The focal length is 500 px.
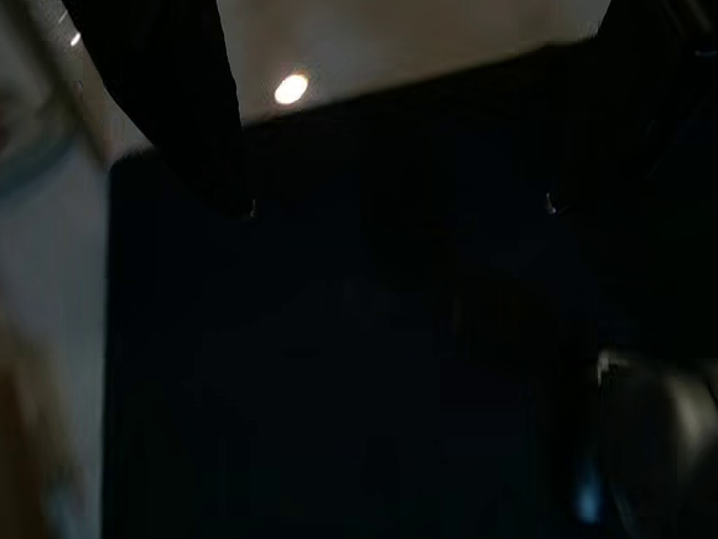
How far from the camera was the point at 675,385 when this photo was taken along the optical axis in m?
0.271

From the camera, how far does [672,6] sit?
2.79 inches

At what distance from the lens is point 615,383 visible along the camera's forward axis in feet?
0.934

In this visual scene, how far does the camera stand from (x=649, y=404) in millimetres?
277

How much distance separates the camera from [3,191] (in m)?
0.834
